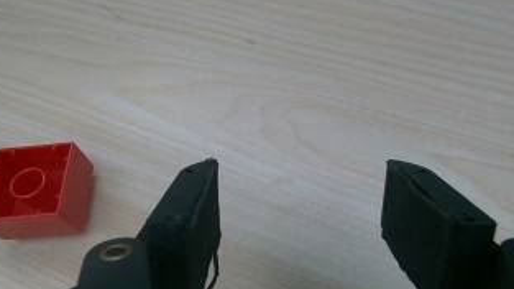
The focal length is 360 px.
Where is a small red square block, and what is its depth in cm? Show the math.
Pixel: (35, 194)
Opposite edges: (28, 147), (33, 237)
Size in pixels = √((33 - 28)² + (237 - 147)²) = 90 px
Physical size ≈ 3.5 cm
Distance = focal length · physical size / size in pixels = 360 · 3.5 / 90 = 14.0 cm
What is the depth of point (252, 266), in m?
0.138
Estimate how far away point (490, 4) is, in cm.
22.0
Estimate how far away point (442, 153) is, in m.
0.165
